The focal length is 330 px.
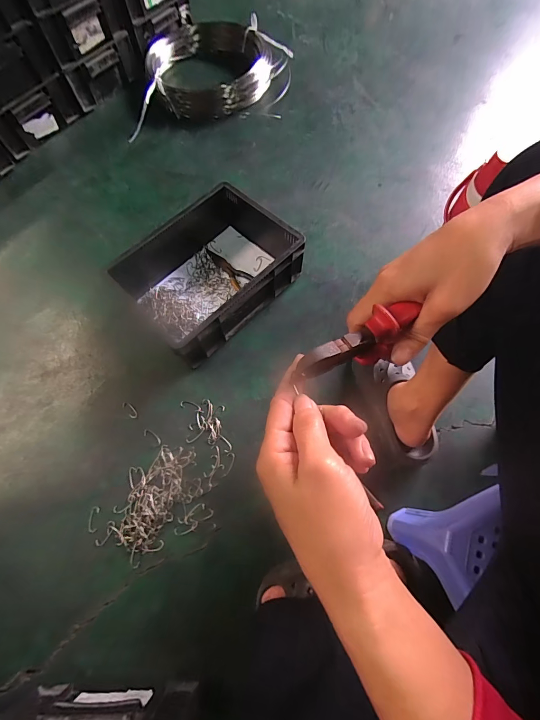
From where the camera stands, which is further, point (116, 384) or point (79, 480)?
point (116, 384)

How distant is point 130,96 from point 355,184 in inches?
32.23

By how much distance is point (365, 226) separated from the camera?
2.650 feet

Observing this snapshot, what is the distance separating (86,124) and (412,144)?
984 mm

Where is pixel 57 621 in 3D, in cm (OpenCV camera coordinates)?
(-33.7, 41.4, 52.2)

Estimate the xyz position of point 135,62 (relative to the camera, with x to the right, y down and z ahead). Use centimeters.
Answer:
(-42.7, -94.1, 104.2)

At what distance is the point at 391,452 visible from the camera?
1.873 feet

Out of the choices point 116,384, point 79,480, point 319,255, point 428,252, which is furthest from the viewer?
point 319,255

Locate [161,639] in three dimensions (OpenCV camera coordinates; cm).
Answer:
(-16.4, 42.0, 49.5)

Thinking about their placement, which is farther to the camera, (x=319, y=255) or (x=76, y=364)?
(x=319, y=255)

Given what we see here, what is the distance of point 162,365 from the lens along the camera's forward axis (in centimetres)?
68.3

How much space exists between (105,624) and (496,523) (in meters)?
0.587

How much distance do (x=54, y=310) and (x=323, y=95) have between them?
0.976 meters

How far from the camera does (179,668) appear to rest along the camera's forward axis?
475 mm

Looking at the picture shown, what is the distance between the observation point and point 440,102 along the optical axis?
1008 millimetres

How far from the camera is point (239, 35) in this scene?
43.76 inches

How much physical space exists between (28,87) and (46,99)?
0.051 metres

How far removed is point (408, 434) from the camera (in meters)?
0.537

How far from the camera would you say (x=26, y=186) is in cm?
89.6

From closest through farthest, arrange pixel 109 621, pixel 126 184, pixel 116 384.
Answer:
1. pixel 109 621
2. pixel 116 384
3. pixel 126 184

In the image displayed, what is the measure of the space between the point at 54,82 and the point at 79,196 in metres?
0.334

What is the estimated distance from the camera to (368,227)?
80.5 cm

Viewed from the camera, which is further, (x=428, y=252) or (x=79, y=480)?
(x=79, y=480)
